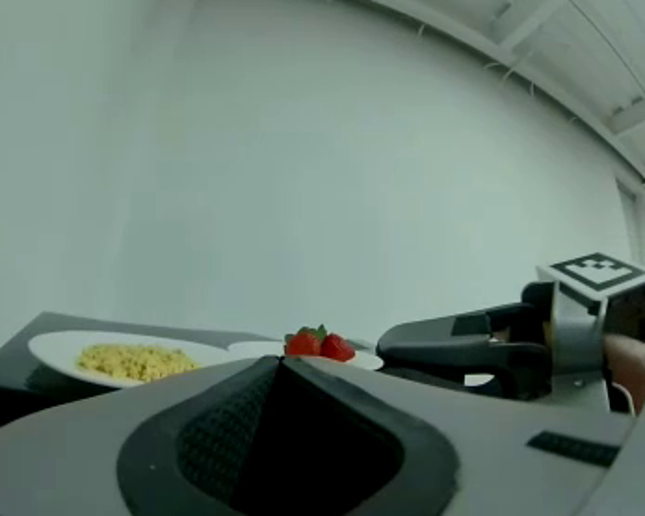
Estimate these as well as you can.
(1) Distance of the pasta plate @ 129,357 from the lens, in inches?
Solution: Depth: 5.6 in.
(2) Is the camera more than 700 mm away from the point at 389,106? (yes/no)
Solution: Yes
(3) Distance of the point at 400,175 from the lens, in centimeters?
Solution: Depth: 118.5 cm.
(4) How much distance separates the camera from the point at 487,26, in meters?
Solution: 1.379 m.
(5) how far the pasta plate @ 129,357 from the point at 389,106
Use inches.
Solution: Around 54.4 in, point to point.
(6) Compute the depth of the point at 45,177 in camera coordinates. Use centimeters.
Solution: 46.4 cm, roughly.
